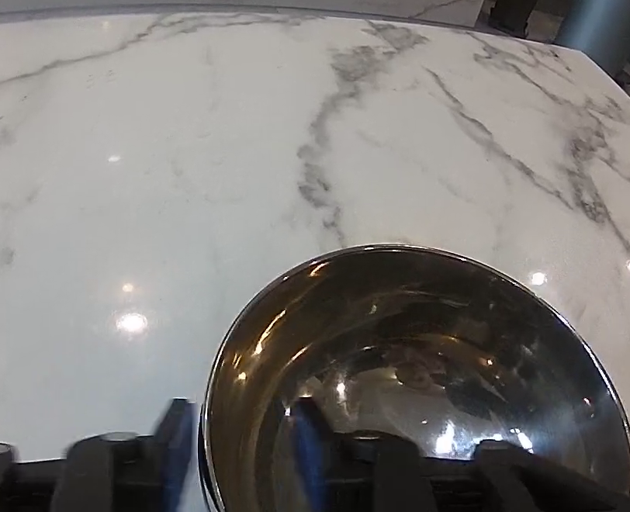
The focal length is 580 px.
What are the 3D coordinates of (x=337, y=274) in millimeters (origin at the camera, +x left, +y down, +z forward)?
(-6, 5, 163)

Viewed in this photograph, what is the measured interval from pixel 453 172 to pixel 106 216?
0.669ft

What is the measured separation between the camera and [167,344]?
22.1 centimetres

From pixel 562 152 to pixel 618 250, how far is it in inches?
3.82

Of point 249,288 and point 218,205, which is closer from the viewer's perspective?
point 249,288

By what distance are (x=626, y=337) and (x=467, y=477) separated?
25.1 cm

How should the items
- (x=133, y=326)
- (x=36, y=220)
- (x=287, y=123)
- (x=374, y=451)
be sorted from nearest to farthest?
1. (x=374, y=451)
2. (x=133, y=326)
3. (x=36, y=220)
4. (x=287, y=123)

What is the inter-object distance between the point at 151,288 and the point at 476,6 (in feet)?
5.21

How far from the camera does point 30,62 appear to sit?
1.089 feet

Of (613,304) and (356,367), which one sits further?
(613,304)

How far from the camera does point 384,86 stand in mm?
397

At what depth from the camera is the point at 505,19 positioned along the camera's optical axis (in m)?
1.63

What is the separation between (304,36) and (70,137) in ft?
0.69

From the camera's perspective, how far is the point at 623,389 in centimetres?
26.3

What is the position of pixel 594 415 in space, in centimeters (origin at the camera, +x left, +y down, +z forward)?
(-8.7, 4.7, 15.9)

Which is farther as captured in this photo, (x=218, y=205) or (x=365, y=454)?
(x=218, y=205)

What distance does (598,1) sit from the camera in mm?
1478

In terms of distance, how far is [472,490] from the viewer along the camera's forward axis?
86 millimetres

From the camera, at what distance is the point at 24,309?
0.21 meters

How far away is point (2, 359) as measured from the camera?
0.20 m

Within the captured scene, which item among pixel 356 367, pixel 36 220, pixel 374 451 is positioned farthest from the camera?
pixel 36 220

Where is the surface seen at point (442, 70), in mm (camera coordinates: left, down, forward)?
(-104, -147, 440)

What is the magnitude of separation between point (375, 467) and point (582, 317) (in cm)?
24.1
